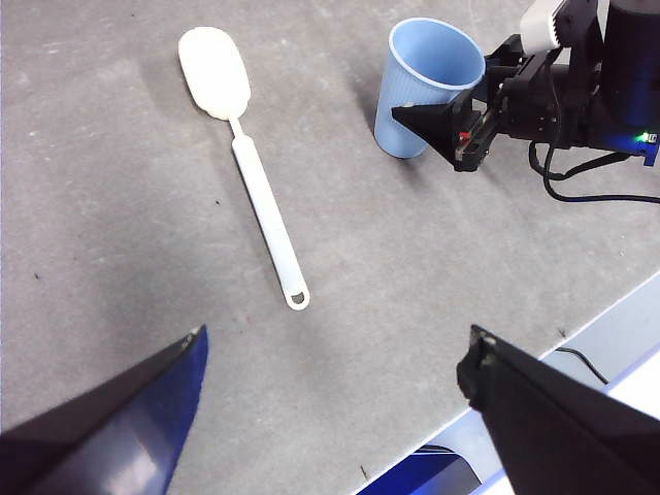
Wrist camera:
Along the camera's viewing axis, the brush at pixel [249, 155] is 41.3 centimeters out.
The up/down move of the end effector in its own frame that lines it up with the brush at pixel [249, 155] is 0.4 centimeters up.
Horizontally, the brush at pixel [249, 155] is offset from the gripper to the left.
